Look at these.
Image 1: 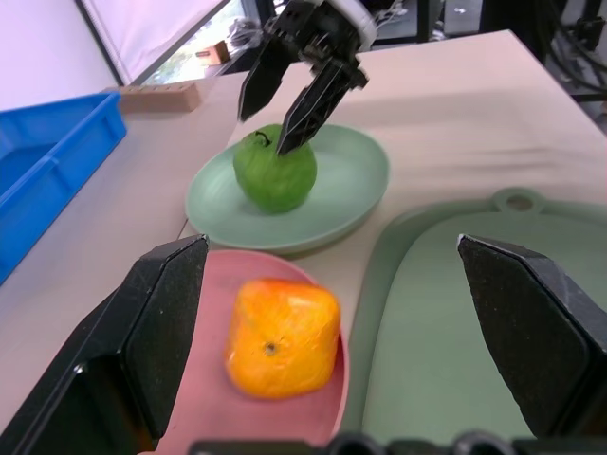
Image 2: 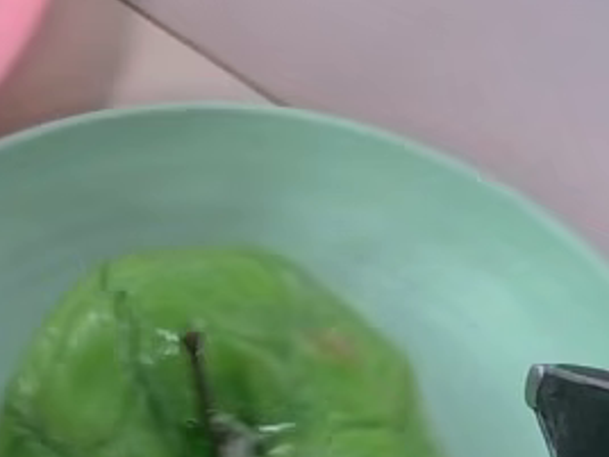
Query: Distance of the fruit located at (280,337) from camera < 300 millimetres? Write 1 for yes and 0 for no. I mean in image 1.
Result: 1
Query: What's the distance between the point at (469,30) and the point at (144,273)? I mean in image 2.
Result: about 163 millimetres
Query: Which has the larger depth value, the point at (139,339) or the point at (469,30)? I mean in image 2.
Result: the point at (469,30)
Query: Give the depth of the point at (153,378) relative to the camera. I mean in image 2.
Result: about 98 millimetres
